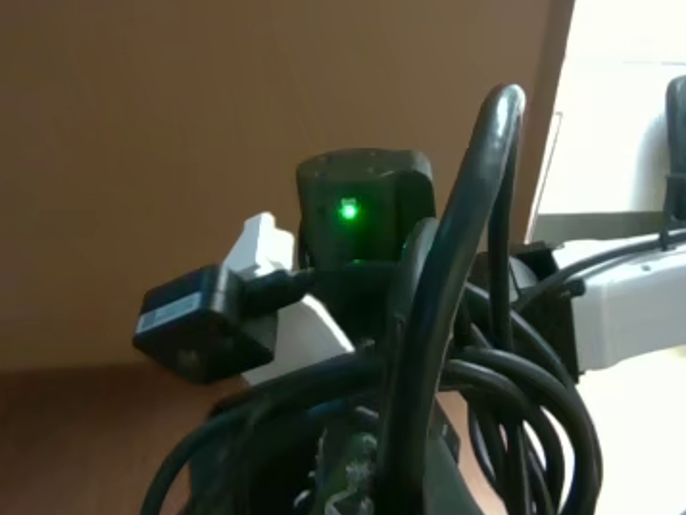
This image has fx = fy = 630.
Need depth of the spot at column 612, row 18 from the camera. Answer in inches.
90.2in

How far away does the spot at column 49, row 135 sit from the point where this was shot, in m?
0.777m

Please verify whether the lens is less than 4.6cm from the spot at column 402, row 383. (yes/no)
no

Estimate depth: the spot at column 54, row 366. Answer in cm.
91.7cm

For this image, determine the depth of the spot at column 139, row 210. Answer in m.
0.828m

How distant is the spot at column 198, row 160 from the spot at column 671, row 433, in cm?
187.2cm

